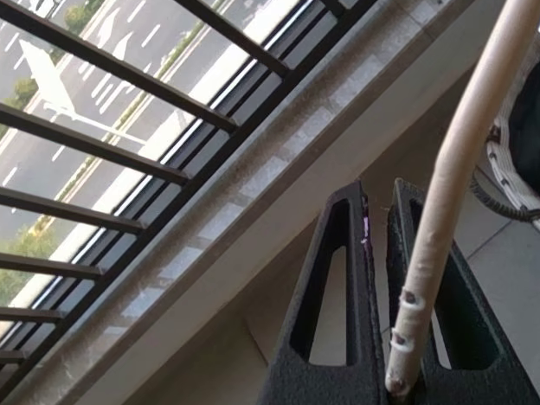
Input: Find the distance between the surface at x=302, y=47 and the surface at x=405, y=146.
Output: 32.3 centimetres
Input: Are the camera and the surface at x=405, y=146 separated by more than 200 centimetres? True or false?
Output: false
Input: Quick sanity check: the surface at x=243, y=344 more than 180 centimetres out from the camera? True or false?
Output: false
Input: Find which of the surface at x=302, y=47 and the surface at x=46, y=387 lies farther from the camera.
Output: the surface at x=46, y=387
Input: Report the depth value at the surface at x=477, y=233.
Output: 100.7 centimetres
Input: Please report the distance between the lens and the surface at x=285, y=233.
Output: 113.7 centimetres
